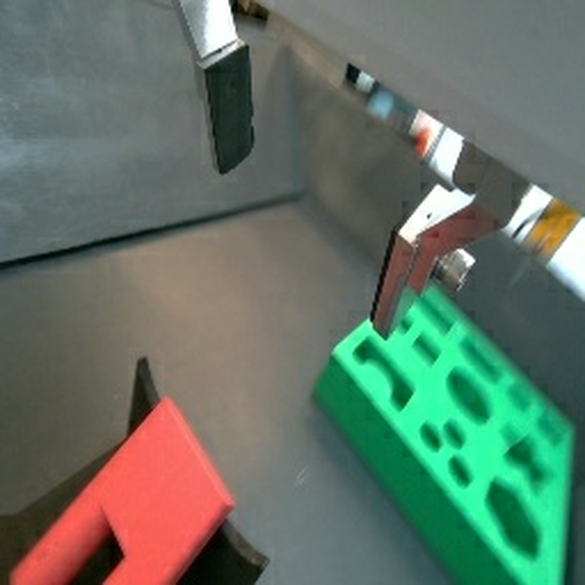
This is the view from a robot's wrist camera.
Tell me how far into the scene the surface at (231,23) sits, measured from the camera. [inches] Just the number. 5.5
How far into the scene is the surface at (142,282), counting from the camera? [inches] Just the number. 14.5
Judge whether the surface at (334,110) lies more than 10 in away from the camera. yep
